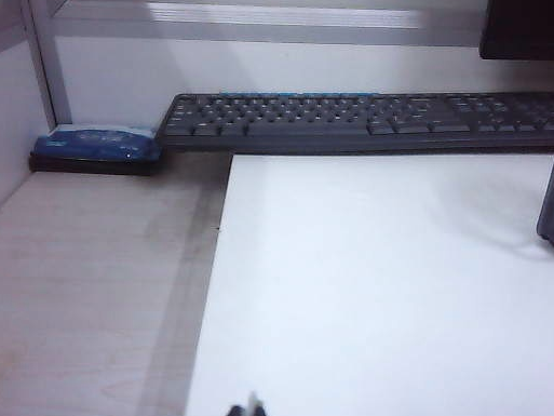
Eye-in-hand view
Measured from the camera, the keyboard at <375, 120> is 472 mm away.
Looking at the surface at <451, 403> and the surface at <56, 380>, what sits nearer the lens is the surface at <451, 403>.
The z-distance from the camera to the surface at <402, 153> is 458 mm.
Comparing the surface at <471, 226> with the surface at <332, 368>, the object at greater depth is the surface at <471, 226>.
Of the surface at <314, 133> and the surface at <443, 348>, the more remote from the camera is the surface at <314, 133>.
